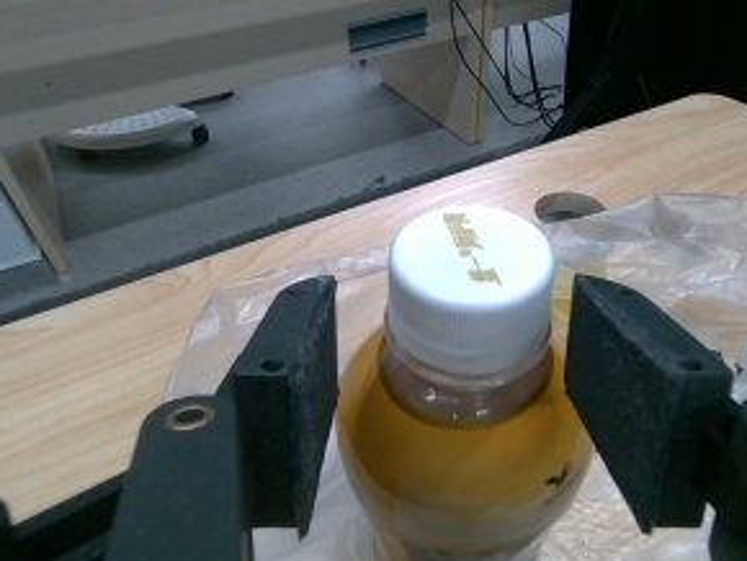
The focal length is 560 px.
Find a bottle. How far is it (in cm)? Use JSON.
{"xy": [464, 441], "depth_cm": 8.9}
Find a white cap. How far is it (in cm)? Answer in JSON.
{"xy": [472, 256], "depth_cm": 8.2}
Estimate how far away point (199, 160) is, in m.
1.66
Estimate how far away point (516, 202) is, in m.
0.40
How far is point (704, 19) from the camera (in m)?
1.29
